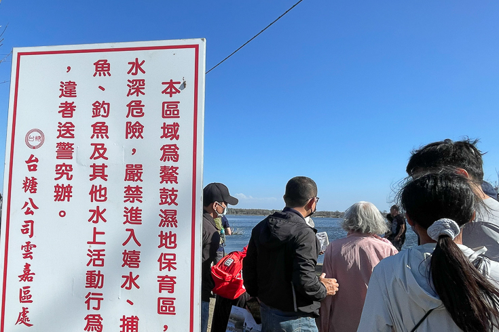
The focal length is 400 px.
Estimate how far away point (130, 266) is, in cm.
153.2
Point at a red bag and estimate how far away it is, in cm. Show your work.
Position in the image: (229, 275)
Edges: (224, 297), (235, 251)
Size in the image = sqrt((235 - 224)^2 + (297 - 251)^2) = 47 px
Actual size ≈ 32.8 cm
Distance = focal length * actual size / size in the image = 400 * 32.8 / 47 = 279.1 cm
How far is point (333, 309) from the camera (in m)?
2.44
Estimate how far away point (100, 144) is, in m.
1.58
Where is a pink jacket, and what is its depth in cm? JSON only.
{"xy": [350, 281], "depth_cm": 240.5}
